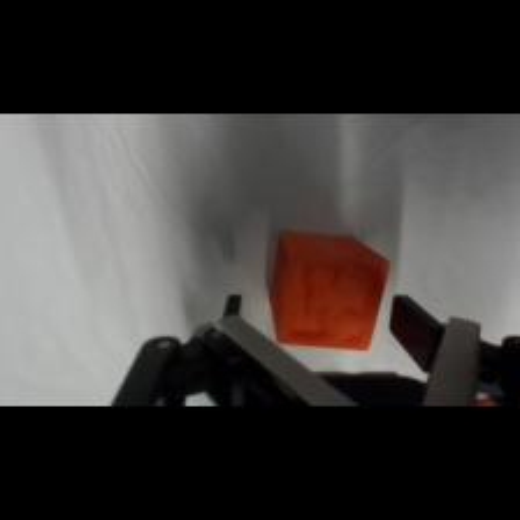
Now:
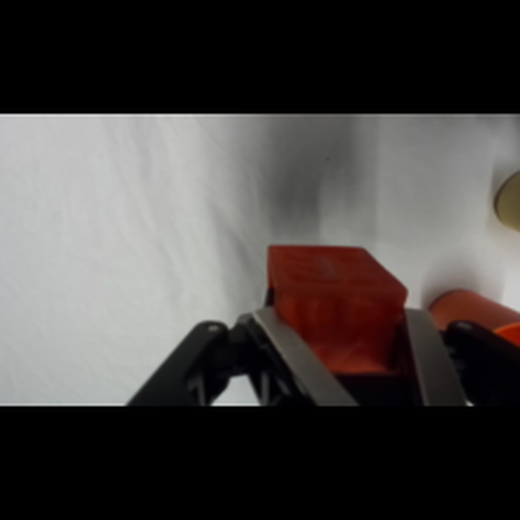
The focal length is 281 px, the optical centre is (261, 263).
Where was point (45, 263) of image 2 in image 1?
out of view
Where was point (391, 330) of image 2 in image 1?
on the gripper
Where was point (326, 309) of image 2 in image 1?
moved
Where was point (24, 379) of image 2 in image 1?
out of view
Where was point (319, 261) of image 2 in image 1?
moved
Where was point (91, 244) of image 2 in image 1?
[20, 360]
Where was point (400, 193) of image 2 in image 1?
[431, 293]
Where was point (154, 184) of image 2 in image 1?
[110, 283]
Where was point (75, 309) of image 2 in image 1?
out of view
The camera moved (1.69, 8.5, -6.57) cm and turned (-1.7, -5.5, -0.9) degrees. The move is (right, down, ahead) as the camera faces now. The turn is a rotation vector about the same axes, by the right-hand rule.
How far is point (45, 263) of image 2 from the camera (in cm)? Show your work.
Match in image 1: out of view, so can't triangulate
Depth ~ 31.0 cm
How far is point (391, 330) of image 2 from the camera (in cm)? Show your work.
Match in image 1: it moves with the camera, so can't triangulate
Depth ~ 10.8 cm
